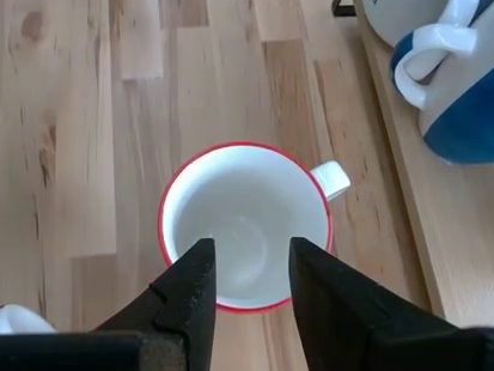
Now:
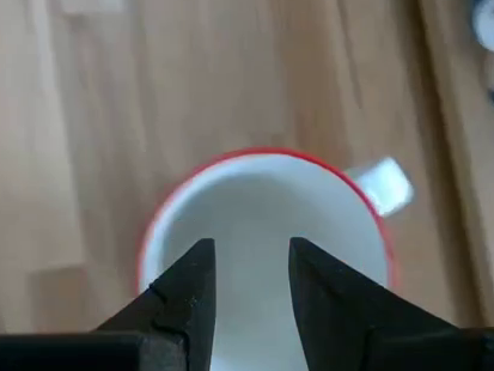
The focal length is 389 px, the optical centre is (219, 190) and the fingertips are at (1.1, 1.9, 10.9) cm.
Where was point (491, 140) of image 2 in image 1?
[427, 172]
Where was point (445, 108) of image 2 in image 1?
[393, 148]
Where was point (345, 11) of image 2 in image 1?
[323, 85]
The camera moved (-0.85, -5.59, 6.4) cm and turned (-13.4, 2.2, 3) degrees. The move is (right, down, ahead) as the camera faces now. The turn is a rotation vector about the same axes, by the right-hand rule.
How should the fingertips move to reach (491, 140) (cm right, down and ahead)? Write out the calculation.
In image 1: (427, 172)
Lens distortion: small
Corrected for the turn = (427, 172) rotated by (13.4, -2.2, -3) degrees = (413, 68)
Shift in x = 413 - 491 = -78 px
Pixels from centre = 413 - 219 = 194 px
Depth = (focal length × move right - pixels from centre × move ahead) / shift = (389 × (-0.85) - 194 × 6.4) / (-78) = (-330.65 - 1241.6) / (-78) = -1572.25 / (-78) = 20.2 cm
Right of the camera = (x - centre x) × depth / focal length = (491 - 219) × 20.2 / 389 = 14.1 cm
Down from the camera = (y - centre y) × depth / focal length = (140 - 190) × 20.2 / 389 = -2.6 cm
Offset = (right, down, depth) - fingertips = (14.1, -2.6, 20.2) - (1.1, 1.9, 10.9) = (13.0, -4.5, 9.3) cm
If I closed now, would that point be between the fingertips? no
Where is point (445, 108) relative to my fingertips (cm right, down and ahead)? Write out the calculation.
In image 1: (393, 148)
Lens distortion: small
Corrected for the turn = (393, 148) rotated by (13.4, -2.2, -3) degrees = (380, 44)
Shift in x = 380 - 445 = -65 px
Pixels from centre = 380 - 219 = 161 px
Depth = (focal length × move right - pixels from centre × move ahead) / shift = (389 × (-0.85) - 161 × 6.4) / (-65) = (-330.65 - 1030.4) / (-65) = -1361.05 / (-65) = 20.9 cm
Right of the camera ≈ 12.3 cm
Down from the camera ≈ -4.5 cm
Offset = (right, down, depth) - fingertips = (12.3, -4.5, 20.9) - (1.1, 1.9, 10.9) = (11.2, -6.4, 10.0) cm
If I closed now, would that point be between the fingertips? no
